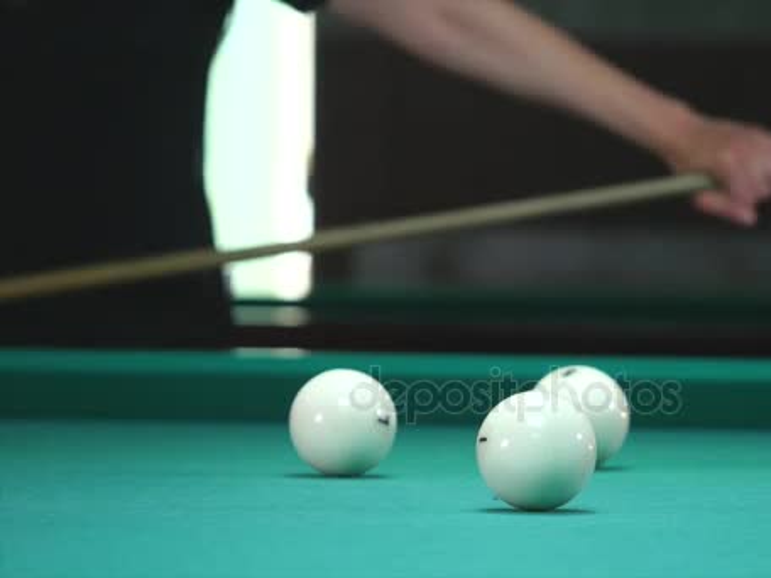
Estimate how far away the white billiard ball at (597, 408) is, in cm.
557.7
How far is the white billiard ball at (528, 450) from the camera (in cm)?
444.9
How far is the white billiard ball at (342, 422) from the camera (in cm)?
518.3
